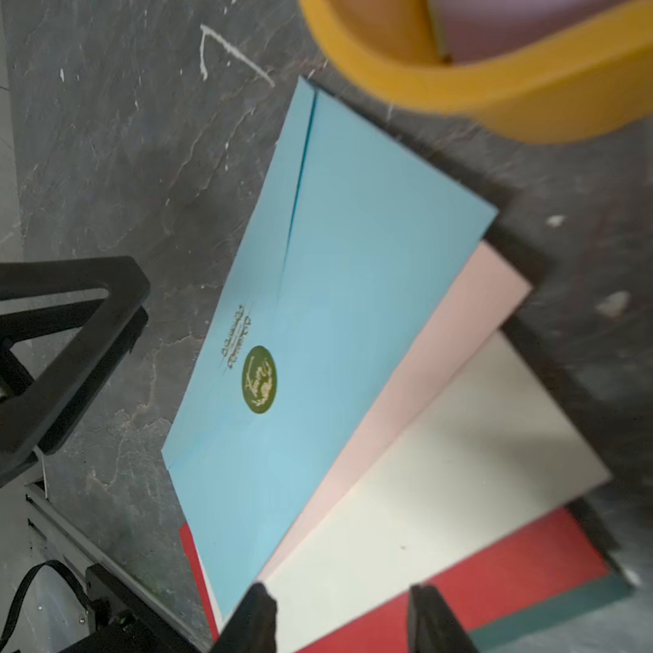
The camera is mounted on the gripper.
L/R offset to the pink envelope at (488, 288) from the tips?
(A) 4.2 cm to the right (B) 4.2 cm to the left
A
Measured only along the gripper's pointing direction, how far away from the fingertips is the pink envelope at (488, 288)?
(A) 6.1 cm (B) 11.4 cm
A
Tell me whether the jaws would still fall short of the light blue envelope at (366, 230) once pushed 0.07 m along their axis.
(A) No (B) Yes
B
